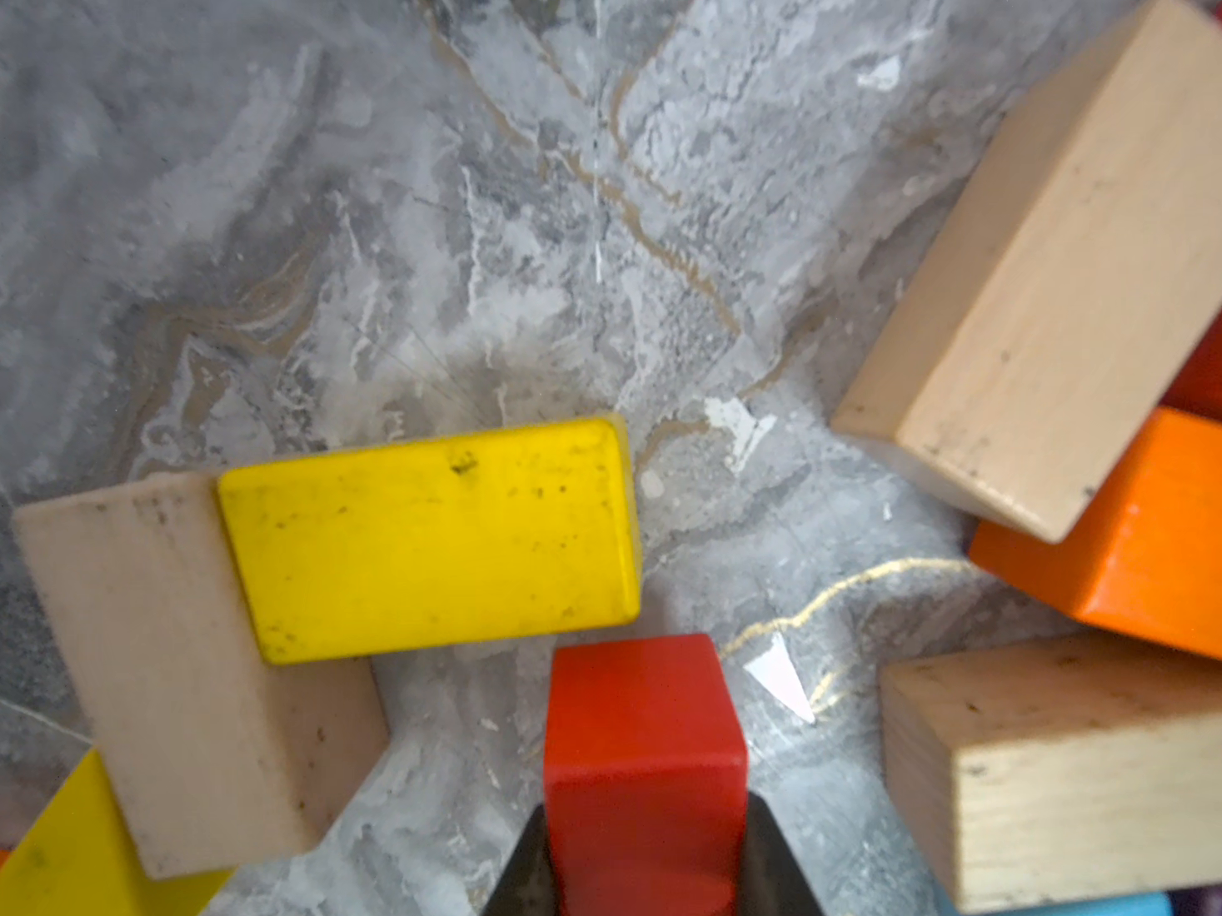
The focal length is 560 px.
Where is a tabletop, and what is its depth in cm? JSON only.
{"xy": [297, 211], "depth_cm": 9.6}
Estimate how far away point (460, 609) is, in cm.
8.2
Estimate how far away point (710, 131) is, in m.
0.09
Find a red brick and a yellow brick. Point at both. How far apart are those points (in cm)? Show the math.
Red brick: pixel (643, 721), depth ≈ 8.1 cm
Yellow brick: pixel (435, 540), depth ≈ 8.0 cm
Offset across the image ≈ 3.8 cm
Depth offset = 8.1 - 8.0 = 0.1 cm
Straight-line distance = sqrt(offset across the image^2 + depth offset^2) = sqrt(3.8^2 + 0.1^2) = 3.8 cm
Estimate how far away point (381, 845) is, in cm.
11.9
